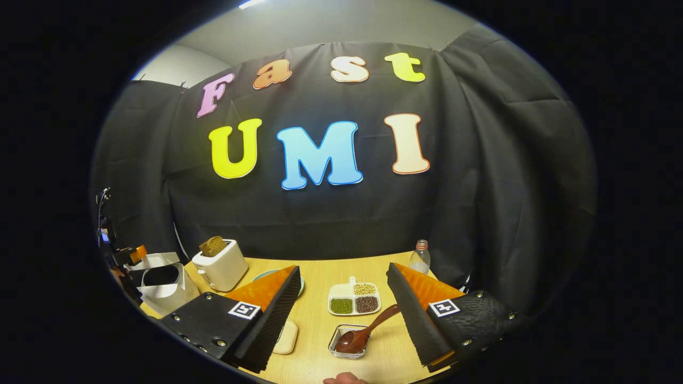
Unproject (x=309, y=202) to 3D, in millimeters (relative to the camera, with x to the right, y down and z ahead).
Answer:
(-145, 33, 728)

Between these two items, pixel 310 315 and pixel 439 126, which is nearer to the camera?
pixel 310 315

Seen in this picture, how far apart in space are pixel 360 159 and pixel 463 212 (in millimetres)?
548

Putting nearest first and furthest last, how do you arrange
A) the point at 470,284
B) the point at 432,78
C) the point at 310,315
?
the point at 310,315 → the point at 470,284 → the point at 432,78

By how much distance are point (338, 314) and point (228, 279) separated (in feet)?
1.427

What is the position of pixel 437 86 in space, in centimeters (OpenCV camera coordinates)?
(51.8, -67.9, 64.4)

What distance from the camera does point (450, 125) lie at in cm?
65.3

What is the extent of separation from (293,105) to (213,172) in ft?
1.801

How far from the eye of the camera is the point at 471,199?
629 millimetres

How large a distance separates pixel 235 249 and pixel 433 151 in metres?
0.994

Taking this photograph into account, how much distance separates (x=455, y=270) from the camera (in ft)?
2.076

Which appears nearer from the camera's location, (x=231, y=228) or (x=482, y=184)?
(x=482, y=184)

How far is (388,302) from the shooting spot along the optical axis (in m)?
0.417

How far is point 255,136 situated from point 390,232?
0.797 meters

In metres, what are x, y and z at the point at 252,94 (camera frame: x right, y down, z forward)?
(-0.468, -0.593, 0.650)

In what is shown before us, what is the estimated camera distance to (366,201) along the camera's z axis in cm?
72.6

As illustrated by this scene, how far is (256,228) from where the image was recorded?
0.739 metres

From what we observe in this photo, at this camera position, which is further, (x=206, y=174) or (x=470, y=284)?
(x=206, y=174)

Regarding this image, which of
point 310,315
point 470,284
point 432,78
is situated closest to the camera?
point 310,315

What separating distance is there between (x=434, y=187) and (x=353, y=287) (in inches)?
23.18

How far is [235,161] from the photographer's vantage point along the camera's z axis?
27.29 inches

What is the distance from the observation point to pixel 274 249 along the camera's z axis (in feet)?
2.473

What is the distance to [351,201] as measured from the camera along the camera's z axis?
72.6 cm
